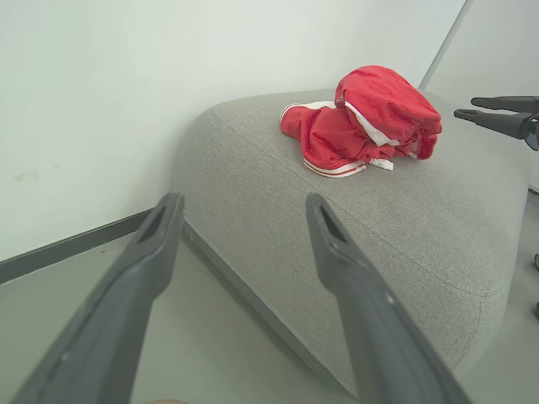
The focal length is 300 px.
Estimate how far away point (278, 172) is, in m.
0.45
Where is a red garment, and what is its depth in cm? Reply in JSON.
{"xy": [379, 125], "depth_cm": 37.6}
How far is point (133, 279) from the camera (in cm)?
7.4
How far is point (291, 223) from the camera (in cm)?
43.1
